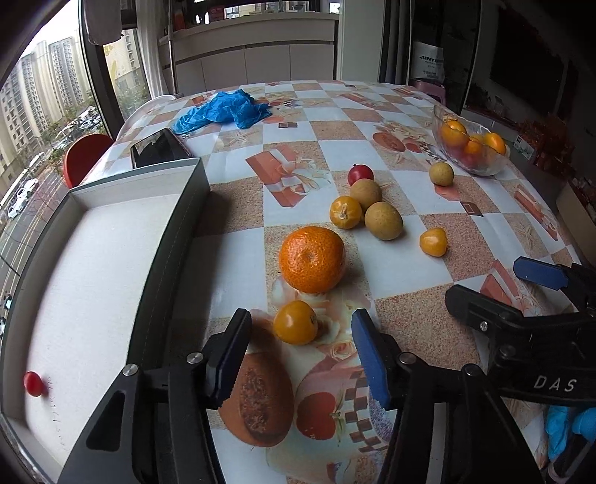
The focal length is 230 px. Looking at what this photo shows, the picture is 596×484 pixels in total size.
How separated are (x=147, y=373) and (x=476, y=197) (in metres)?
0.31

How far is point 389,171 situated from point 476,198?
10.8 centimetres

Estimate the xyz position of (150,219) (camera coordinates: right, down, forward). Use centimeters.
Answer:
(-13.5, -3.2, 17.3)

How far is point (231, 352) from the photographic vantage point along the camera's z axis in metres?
0.08

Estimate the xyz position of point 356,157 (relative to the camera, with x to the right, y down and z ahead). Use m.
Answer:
(0.059, -0.104, 0.225)

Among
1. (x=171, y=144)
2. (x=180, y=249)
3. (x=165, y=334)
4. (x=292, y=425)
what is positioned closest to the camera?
(x=292, y=425)

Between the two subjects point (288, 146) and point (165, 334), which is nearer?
point (165, 334)

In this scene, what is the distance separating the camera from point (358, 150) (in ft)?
0.77

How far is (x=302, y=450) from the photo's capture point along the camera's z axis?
8.4 centimetres

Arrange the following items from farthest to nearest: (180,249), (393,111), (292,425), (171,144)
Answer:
(393,111) > (171,144) > (180,249) > (292,425)

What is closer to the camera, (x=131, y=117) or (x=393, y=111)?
(x=393, y=111)

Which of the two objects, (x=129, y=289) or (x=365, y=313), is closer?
(x=365, y=313)

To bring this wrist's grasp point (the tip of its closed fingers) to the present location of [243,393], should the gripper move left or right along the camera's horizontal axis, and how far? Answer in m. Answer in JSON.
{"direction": "left", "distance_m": 0.030}

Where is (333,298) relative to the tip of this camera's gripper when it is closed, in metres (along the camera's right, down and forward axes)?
(0.020, -0.009, 0.004)

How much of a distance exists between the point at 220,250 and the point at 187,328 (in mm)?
59

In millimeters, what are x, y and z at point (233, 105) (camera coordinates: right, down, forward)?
(-95, -211, 265)

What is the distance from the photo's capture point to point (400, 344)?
116mm

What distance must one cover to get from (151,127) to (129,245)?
33.1cm

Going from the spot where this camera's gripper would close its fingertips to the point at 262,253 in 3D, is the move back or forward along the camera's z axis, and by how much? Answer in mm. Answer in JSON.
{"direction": "forward", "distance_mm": 23}

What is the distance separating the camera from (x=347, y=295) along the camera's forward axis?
0.14 meters

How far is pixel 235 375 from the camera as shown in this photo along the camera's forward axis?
0.269 feet

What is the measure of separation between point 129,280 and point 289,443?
152 millimetres

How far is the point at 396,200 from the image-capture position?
18.5 centimetres

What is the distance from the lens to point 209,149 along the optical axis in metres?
0.24

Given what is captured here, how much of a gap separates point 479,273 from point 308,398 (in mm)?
153

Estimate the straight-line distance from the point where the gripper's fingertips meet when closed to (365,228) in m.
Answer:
0.08

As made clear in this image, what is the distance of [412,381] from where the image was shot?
0.205ft
